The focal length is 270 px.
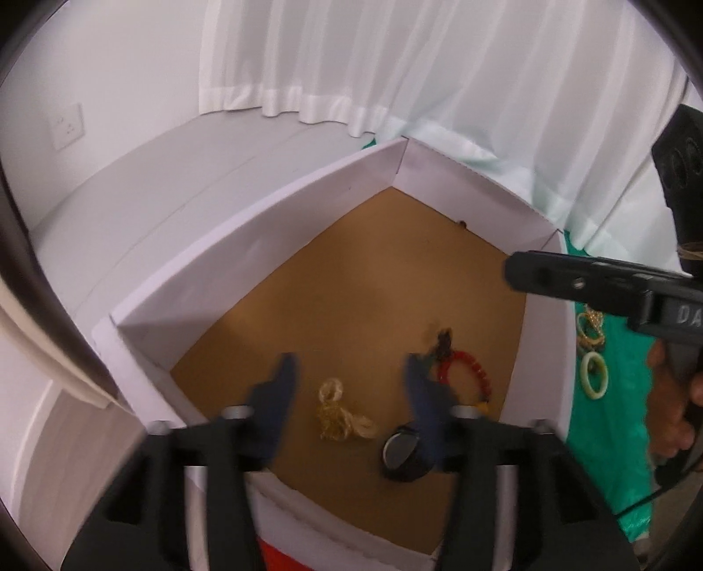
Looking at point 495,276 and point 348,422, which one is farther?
point 495,276

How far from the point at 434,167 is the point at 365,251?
19.0 cm

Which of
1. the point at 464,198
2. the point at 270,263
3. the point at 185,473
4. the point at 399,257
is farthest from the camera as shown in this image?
the point at 464,198

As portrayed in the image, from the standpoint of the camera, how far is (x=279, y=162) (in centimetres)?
47.2

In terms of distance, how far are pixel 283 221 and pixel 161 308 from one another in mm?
141

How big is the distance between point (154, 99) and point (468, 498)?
0.880m

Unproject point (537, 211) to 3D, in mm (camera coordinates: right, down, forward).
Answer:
(296, -124, 343)

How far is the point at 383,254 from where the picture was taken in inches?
13.37

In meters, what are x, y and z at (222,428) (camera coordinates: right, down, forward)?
(-0.037, 0.040, 0.066)

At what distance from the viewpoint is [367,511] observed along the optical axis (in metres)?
0.163

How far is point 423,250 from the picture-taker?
36.2 cm

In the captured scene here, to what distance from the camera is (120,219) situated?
0.317 meters

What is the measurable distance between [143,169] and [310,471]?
2.028 ft

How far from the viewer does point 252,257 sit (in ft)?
0.797

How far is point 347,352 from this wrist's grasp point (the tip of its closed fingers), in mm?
121

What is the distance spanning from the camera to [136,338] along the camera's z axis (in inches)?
5.90

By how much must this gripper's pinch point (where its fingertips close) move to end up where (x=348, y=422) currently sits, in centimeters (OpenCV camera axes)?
(-0.1, 7.5, 7.7)

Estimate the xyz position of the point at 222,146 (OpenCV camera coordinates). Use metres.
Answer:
(-0.281, -0.320, 0.494)

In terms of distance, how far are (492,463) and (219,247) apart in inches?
8.45

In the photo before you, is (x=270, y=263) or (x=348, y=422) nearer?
(x=348, y=422)

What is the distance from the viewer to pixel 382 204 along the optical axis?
408 mm

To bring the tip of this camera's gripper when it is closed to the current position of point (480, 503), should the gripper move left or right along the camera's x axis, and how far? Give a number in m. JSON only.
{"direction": "right", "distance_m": 0.029}

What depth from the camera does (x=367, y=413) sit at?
0.710 ft

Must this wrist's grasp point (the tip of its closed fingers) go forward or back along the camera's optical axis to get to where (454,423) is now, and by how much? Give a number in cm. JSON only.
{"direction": "back", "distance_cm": 5.9}

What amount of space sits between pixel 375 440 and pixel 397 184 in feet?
1.273

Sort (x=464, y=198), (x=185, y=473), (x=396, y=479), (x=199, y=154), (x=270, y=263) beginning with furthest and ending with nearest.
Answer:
1. (x=199, y=154)
2. (x=464, y=198)
3. (x=270, y=263)
4. (x=396, y=479)
5. (x=185, y=473)

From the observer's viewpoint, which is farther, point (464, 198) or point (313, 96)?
point (313, 96)
